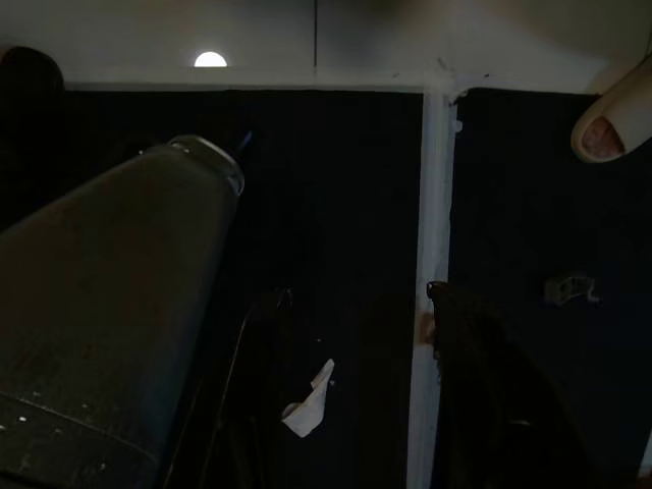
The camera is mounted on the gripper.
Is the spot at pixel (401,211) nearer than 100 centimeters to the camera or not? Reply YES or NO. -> YES
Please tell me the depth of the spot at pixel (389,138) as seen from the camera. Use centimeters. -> It's about 55.1 centimeters away.
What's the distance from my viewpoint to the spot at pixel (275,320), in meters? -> 0.090 meters.
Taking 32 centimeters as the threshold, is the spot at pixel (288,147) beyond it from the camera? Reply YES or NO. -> YES
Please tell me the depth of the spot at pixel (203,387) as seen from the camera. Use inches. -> 3.0 inches from the camera.
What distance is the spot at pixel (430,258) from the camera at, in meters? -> Looks like 0.571 meters.
